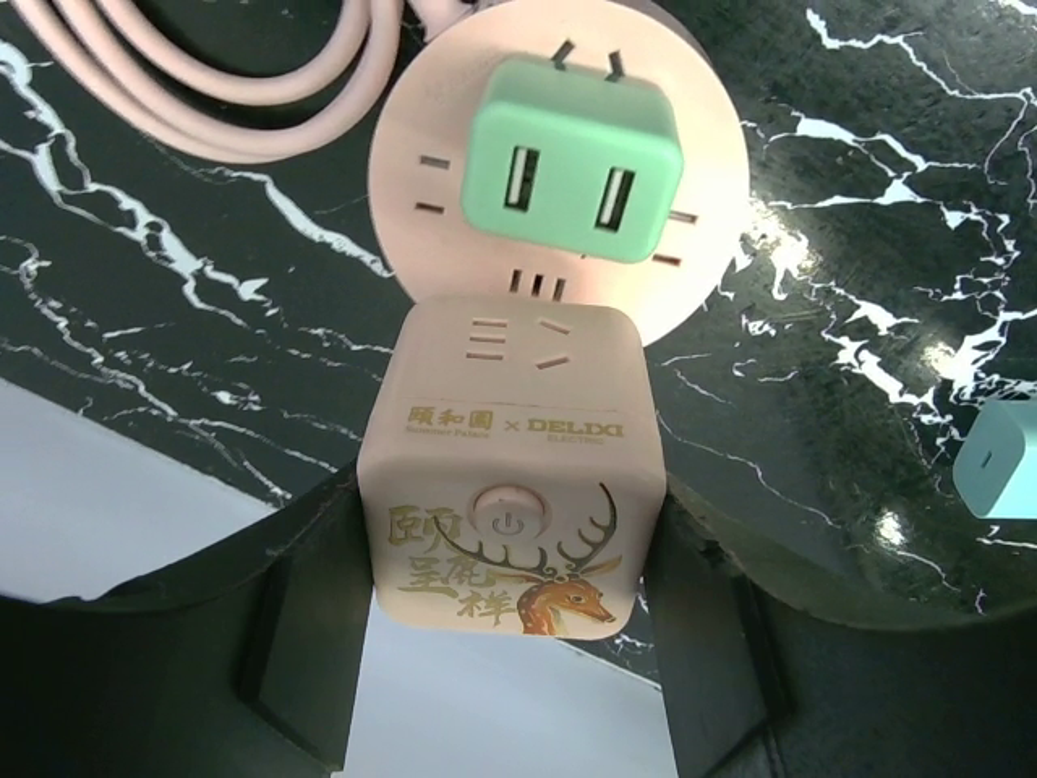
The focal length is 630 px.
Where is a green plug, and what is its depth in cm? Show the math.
Location: (574, 169)
Edge pixels: (471, 135), (678, 182)
Span in pixels = sqrt((678 - 471)**2 + (182 - 135)**2) = 212 px
Physical span ~ 3.9 cm
Depth = focal length * physical span / span in pixels = 630 * 3.9 / 212 = 11.6 cm
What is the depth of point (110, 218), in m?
0.213
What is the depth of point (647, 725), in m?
0.425
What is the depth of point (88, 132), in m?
0.195
